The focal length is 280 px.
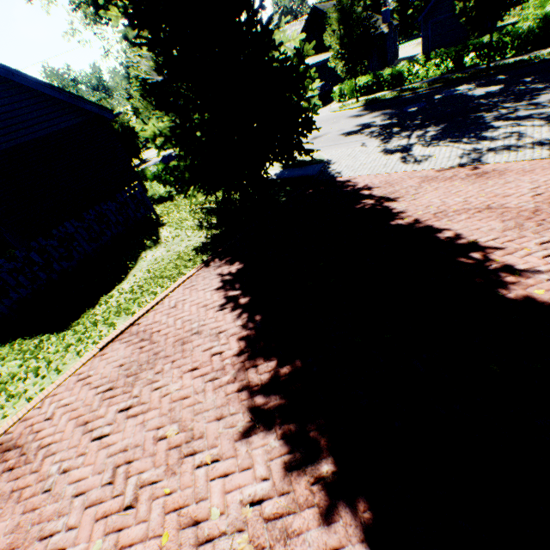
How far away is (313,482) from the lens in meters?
2.71

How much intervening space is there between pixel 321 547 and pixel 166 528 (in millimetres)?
1554

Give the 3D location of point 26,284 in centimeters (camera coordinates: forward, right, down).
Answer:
(780, -706, 26)

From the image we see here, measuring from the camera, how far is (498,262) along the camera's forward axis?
4.59m

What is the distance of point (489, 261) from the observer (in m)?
4.66

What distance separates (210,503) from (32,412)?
3.92 m

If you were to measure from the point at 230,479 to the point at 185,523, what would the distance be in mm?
544

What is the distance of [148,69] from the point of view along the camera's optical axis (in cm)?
857

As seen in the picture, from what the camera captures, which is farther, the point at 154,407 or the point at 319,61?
the point at 319,61

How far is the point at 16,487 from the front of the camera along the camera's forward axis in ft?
11.8

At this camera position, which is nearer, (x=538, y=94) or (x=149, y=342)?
(x=149, y=342)

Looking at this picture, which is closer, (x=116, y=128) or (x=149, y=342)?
(x=149, y=342)

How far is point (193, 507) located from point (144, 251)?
7.88 meters

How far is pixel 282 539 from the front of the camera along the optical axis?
243cm

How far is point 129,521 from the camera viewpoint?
289 centimetres

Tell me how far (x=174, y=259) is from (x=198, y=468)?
21.3ft

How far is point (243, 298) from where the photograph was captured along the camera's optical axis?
5.67 meters

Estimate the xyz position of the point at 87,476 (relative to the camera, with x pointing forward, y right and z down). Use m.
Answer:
(3.43, -2.34, 2.52)

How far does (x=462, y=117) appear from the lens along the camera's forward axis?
1202 cm

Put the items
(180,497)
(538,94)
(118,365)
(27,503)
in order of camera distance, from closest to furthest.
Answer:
(180,497)
(27,503)
(118,365)
(538,94)

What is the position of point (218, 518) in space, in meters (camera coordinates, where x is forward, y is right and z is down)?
(2.68, -0.55, 2.38)

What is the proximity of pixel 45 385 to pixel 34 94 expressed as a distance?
10343 millimetres

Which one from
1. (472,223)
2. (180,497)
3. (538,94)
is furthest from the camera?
(538,94)
